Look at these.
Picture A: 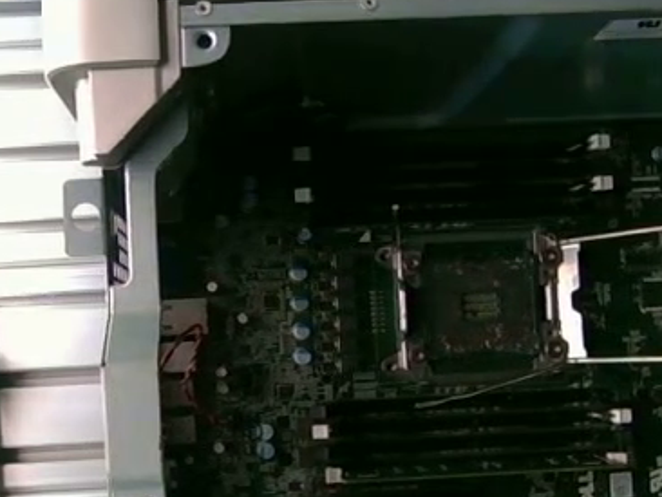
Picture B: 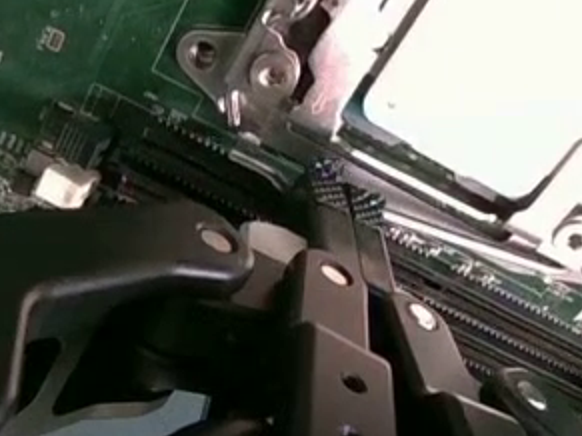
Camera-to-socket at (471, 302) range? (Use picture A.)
37.1 cm
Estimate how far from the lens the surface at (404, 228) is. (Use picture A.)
37.2 cm
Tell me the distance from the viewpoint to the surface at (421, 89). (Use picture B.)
14.3 cm
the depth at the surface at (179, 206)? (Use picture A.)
35.5 cm
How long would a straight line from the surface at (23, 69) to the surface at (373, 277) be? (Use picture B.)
7.7 cm
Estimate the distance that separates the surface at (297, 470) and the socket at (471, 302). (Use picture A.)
12.1 cm
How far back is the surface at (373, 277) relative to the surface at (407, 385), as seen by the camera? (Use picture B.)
2.2 cm
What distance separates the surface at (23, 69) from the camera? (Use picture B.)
15.0 cm
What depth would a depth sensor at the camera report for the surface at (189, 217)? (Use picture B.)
11.4 cm
